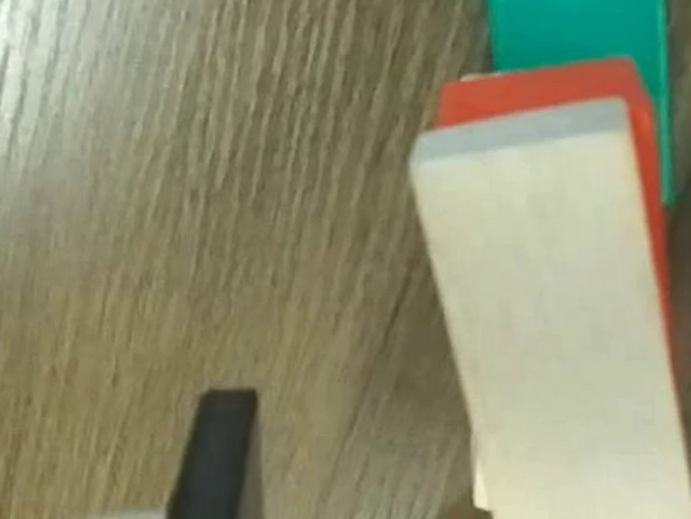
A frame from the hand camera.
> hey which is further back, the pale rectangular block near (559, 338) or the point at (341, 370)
The farther one is the point at (341, 370).
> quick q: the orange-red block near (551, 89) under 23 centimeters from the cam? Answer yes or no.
Yes
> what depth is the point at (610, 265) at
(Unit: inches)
Approximately 6.4 inches.
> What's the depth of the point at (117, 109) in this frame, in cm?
Close to 25.6 centimeters.
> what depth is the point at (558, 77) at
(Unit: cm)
It's roughly 18.8 centimeters from the lens.
